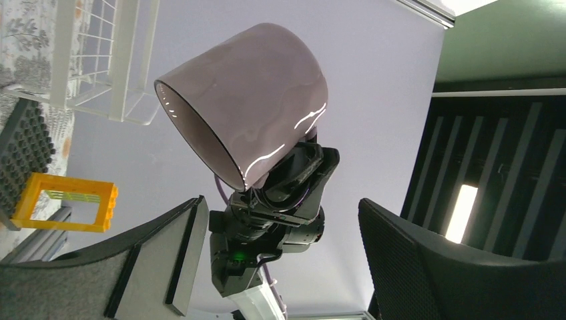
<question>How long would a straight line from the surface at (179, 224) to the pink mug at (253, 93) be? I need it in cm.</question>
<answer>8.7</answer>
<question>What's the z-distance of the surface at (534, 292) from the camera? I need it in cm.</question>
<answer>4.6</answer>
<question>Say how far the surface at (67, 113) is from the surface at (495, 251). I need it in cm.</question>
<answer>222.3</answer>
